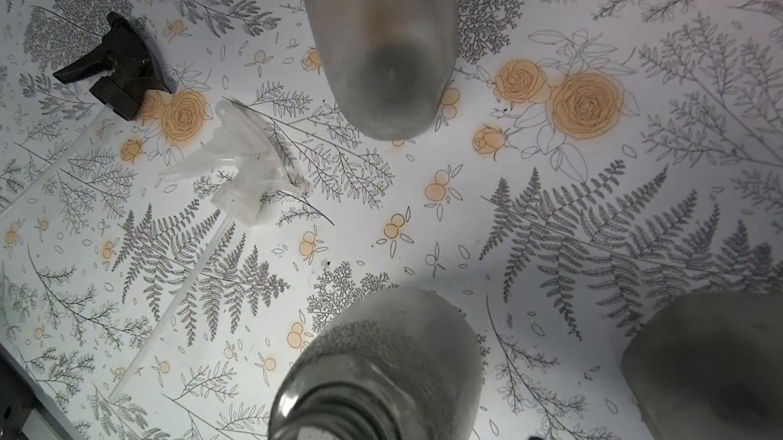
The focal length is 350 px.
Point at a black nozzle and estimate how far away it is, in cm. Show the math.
Position in the image: (112, 72)
Edge pixels: (96, 98), (146, 44)
Apparent size = sqrt((146 - 96)^2 + (98 - 44)^2) = 74 px
Physical size: about 5.8 cm
Distance from the camera = focal length * physical size / apparent size = 350 * 5.8 / 74 = 27.4 cm
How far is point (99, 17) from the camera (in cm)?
32.0
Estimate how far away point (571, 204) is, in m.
0.204
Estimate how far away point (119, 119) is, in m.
0.301
